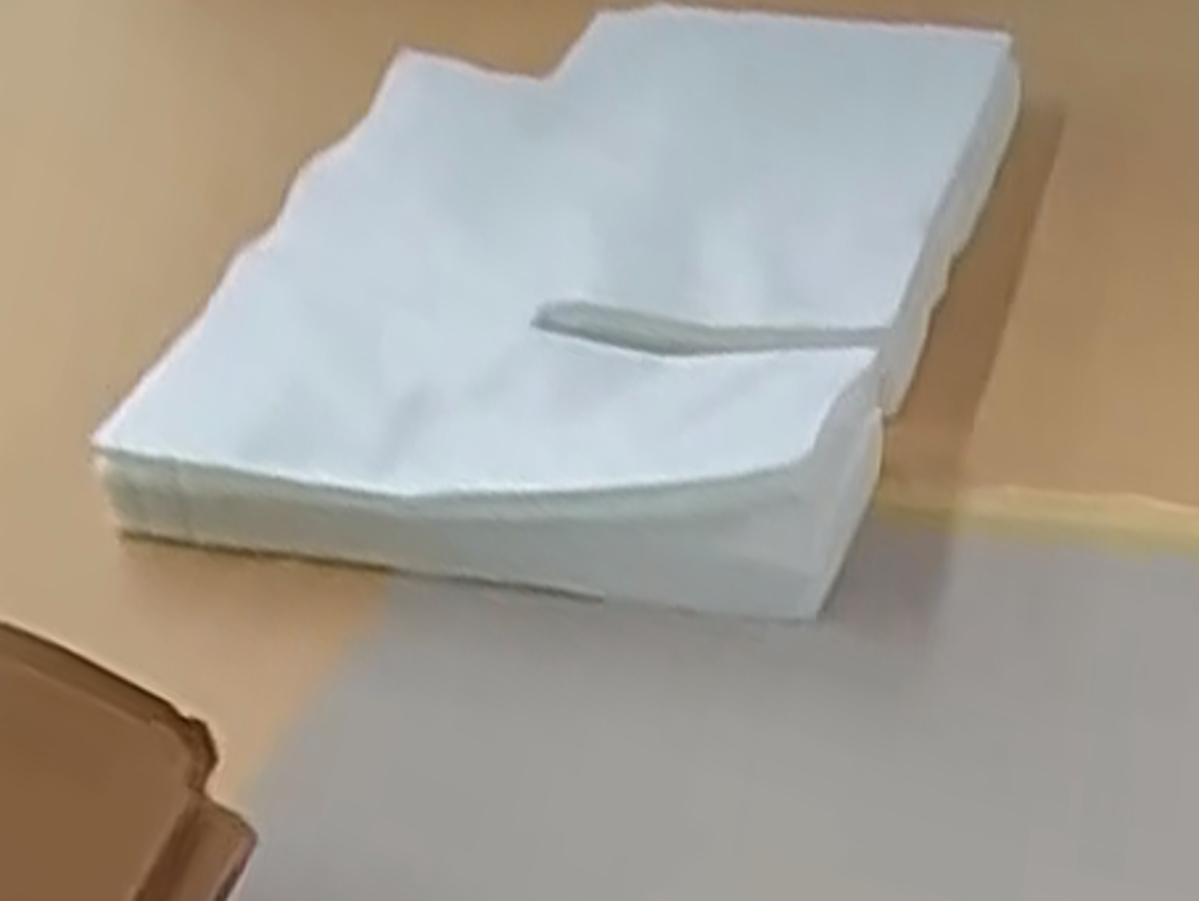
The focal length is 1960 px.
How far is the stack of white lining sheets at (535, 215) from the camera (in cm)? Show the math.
Edge pixels: (118, 517), (1009, 42)
True size ≈ 27.5 cm
Size in the image = √((1009 - 118)² + (517 - 42)²) = 1010 px
Distance from the camera = focal length · true size / size in the image = 1960 · 27.5 / 1010 = 53.4 cm
